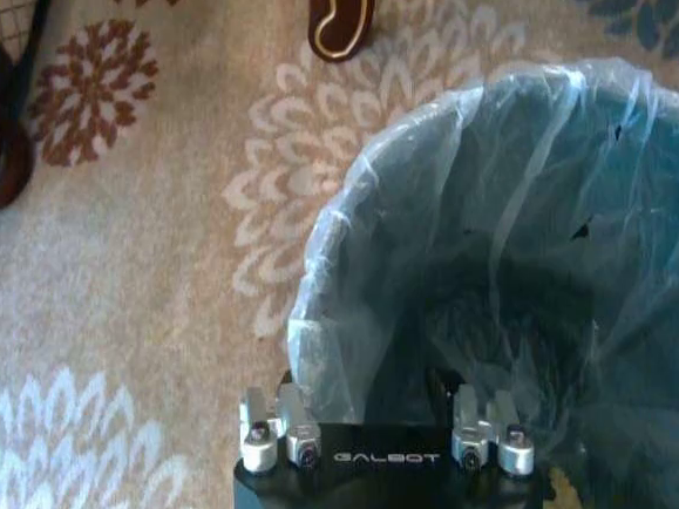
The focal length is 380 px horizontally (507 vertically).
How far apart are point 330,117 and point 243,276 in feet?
0.60

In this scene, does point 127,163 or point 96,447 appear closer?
point 96,447

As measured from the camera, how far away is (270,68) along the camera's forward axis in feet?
1.68

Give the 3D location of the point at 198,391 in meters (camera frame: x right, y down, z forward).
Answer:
(-0.144, 0.105, 0.396)

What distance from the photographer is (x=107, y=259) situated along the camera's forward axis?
1.536 feet

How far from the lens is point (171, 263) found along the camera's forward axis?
44.7cm

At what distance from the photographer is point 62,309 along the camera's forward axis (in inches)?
18.13

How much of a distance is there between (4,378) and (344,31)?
512 mm

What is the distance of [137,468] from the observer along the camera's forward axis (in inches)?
15.19

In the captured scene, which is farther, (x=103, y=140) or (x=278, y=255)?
(x=103, y=140)

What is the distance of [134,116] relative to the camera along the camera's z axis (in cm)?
52.9

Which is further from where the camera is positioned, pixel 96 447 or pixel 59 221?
pixel 59 221

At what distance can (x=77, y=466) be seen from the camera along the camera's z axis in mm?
400

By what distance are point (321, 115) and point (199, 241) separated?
186 mm

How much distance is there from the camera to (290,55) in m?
0.51

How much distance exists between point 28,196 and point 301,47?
0.40 meters

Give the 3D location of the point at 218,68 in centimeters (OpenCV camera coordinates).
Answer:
(-16.4, -19.1, 52.4)

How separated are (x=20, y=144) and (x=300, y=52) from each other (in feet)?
1.28

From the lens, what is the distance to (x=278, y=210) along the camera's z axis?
438mm

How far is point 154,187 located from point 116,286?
10.1 cm

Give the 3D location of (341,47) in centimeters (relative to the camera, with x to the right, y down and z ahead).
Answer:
(0.4, -21.1, 51.3)
